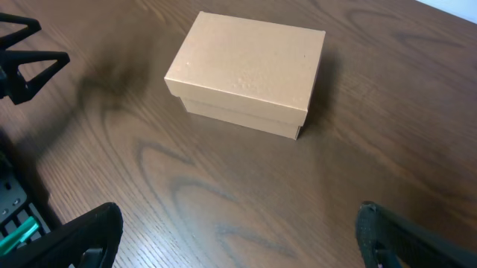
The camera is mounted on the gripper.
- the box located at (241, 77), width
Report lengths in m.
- 0.190 meters.
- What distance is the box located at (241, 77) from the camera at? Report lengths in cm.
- 31.4 centimeters.
